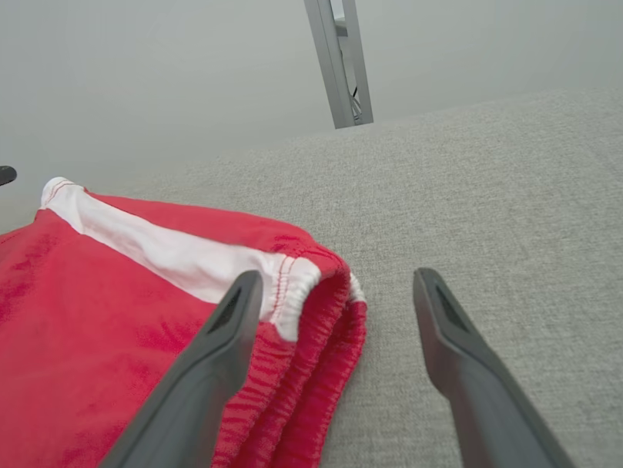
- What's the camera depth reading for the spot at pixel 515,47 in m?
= 0.511
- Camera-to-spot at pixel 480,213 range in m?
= 0.189
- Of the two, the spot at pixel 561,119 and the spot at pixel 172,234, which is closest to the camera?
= spot at pixel 172,234
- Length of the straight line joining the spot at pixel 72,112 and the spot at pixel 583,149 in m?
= 0.735
